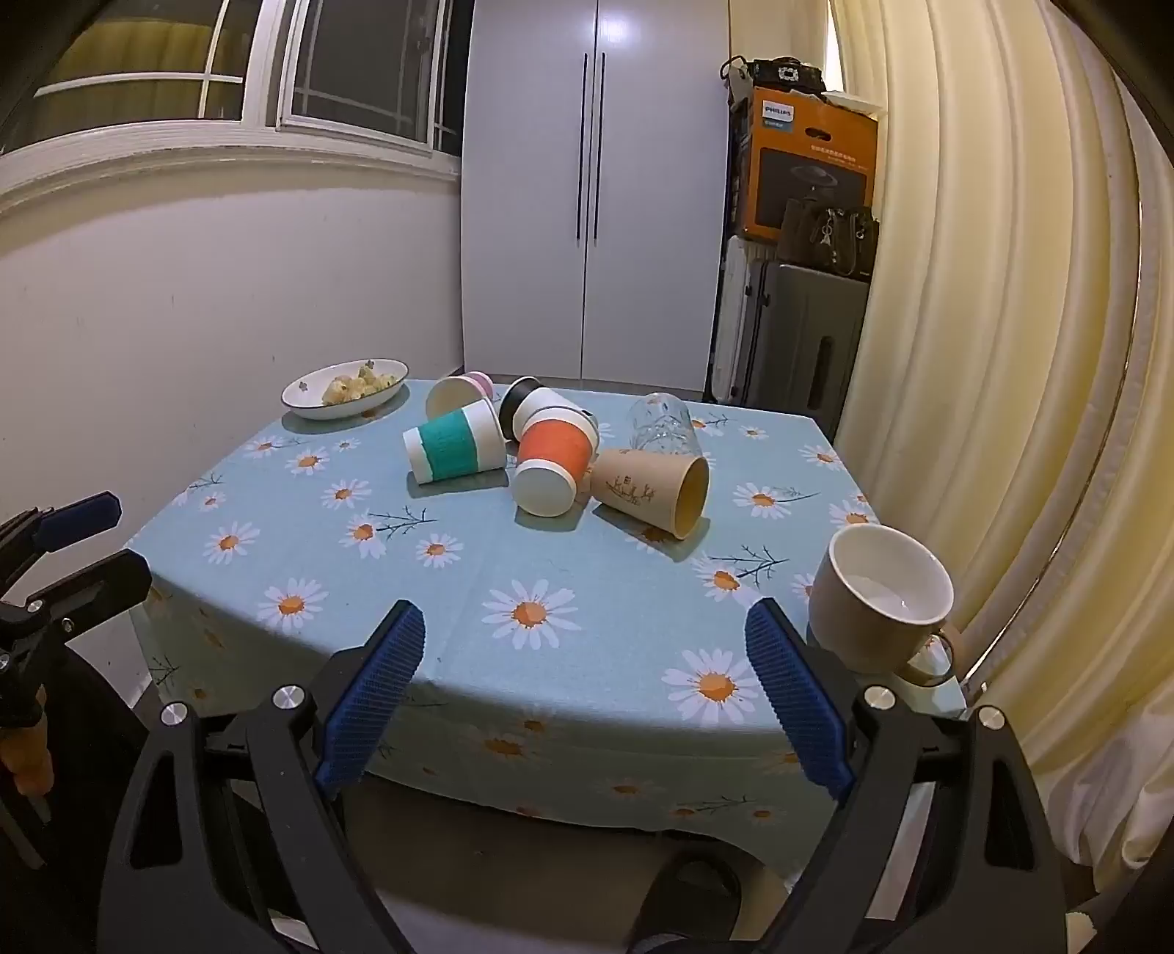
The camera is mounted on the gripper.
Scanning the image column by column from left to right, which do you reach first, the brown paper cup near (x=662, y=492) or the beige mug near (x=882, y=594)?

the brown paper cup

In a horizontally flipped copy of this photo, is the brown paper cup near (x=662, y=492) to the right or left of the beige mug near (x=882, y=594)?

right

